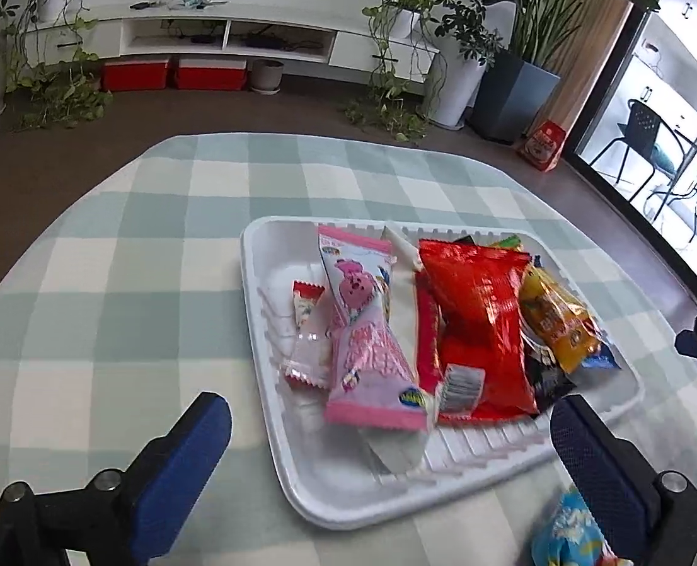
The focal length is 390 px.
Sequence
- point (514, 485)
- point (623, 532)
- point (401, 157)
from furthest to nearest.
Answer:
point (401, 157) → point (514, 485) → point (623, 532)

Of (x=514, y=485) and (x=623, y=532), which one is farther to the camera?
(x=514, y=485)

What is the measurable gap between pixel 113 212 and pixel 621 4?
2.809 m

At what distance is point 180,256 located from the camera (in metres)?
0.268

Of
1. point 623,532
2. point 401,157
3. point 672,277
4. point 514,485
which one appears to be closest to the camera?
point 623,532

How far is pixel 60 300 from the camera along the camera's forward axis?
213mm

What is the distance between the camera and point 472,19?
1.670 meters

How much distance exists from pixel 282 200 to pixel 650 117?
2766 mm

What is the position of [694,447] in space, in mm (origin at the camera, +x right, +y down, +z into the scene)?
(333, 164, 240)

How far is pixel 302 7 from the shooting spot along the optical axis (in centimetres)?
168.2

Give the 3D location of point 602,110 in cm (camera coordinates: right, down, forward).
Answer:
(179.5, -126.7, 216.7)

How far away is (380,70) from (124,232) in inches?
70.46

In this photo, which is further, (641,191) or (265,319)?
(641,191)

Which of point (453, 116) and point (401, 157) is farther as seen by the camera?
point (453, 116)

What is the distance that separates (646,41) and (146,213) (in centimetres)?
358.9

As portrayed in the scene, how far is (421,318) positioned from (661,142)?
109.86 inches

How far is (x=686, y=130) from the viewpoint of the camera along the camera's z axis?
2.292 meters

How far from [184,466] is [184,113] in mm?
1743

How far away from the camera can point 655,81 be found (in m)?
2.020

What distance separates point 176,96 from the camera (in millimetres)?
1585

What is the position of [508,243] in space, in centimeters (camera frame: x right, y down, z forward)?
(13.5, -3.4, 30.9)

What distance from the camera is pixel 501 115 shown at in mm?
2009

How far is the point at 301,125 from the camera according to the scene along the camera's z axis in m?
1.606
